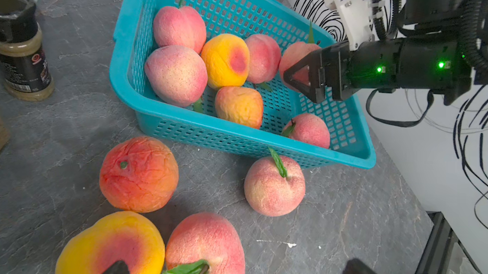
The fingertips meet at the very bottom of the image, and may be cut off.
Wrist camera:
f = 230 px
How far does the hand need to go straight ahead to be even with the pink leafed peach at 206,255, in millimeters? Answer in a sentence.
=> The forward offset of the pink leafed peach at 206,255 from the gripper's fingertips along the gripper's pointing direction is 76mm.
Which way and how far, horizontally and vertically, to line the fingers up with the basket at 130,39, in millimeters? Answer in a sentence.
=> The lateral and vertical move bringing the gripper in line with the basket is 96mm to the left and 70mm up.
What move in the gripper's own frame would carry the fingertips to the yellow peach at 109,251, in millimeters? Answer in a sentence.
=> The TCP reaches the yellow peach at 109,251 after a tool-frame translation of 93mm to the left, 56mm down and 53mm forward.
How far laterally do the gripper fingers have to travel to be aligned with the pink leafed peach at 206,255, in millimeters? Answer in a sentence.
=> The side-to-side move that centers the gripper on the pink leafed peach at 206,255 is 26mm to the left.
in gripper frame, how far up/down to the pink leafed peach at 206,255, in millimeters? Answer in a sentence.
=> The up/down move of the end effector in its own frame that lines it up with the pink leafed peach at 206,255 is 90mm down.
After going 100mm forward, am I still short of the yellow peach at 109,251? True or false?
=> False.
